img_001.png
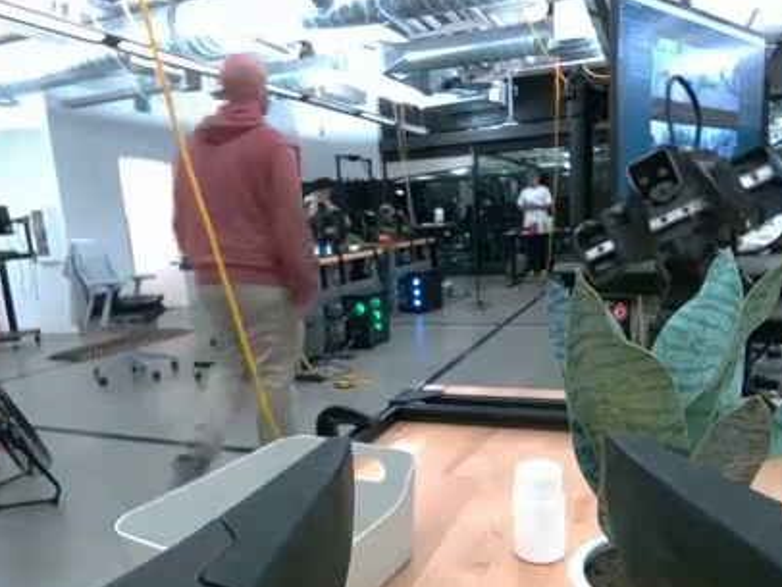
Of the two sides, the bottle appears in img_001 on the right.
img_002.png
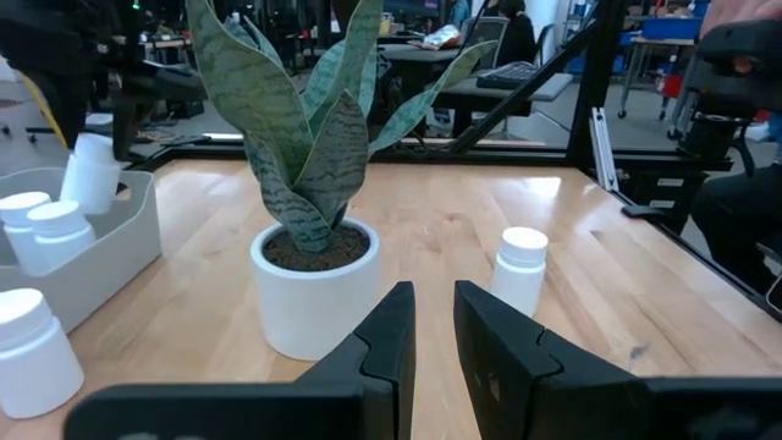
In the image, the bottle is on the left.
